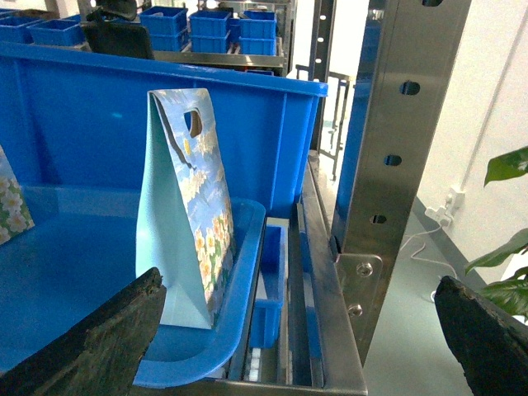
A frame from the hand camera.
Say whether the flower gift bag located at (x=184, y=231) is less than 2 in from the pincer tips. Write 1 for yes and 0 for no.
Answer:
0
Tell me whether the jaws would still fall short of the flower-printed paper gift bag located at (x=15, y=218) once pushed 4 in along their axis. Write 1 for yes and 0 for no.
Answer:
1
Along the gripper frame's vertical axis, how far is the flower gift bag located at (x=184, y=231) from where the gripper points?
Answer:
1.8 in down
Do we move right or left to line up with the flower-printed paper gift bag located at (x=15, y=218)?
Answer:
left
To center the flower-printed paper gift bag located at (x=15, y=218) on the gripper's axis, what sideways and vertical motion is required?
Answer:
10.7 in to the left, 4.3 in down
